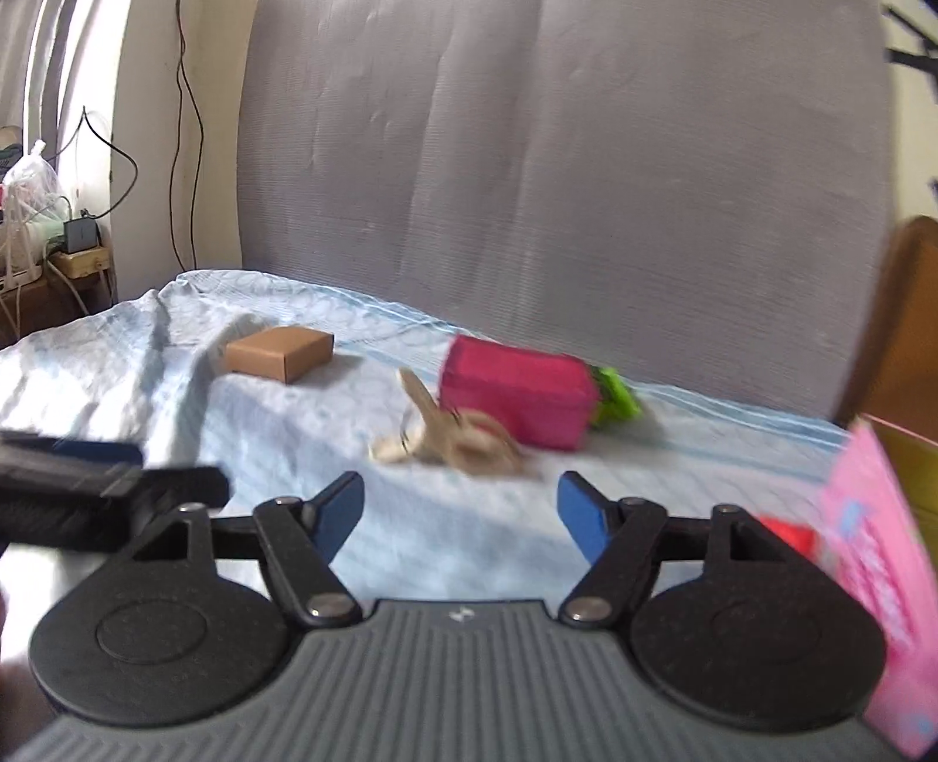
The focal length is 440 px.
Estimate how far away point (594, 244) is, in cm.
37.1
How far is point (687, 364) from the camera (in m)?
0.372
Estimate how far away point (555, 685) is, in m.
0.042
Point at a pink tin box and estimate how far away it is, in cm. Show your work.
Position in the image: (545, 398)
Endpoints: (440, 379), (595, 409)
Apparent span = sqrt((595 - 440)**2 + (409 - 379)**2) = 158 px
True span ~ 9.6 cm
Distance = focal length * true span / apparent span = 440 * 9.6 / 158 = 26.7 cm
